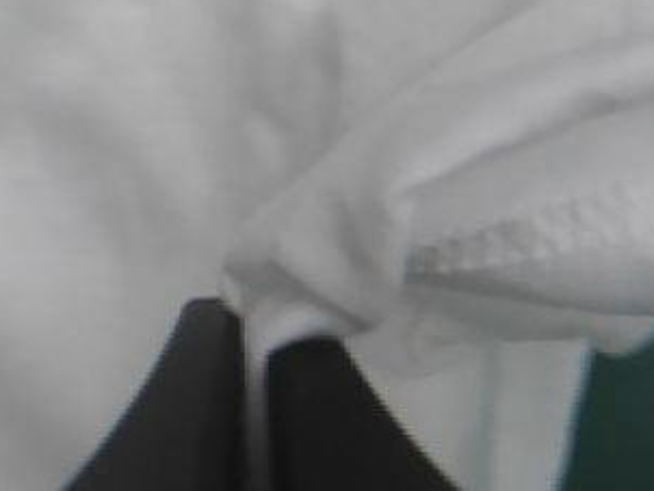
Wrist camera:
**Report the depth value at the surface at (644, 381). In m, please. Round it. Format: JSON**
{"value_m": 0.19}

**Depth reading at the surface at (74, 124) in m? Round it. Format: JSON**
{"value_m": 0.17}

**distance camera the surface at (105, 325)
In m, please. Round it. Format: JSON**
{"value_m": 0.18}

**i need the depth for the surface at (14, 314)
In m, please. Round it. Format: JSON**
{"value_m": 0.18}

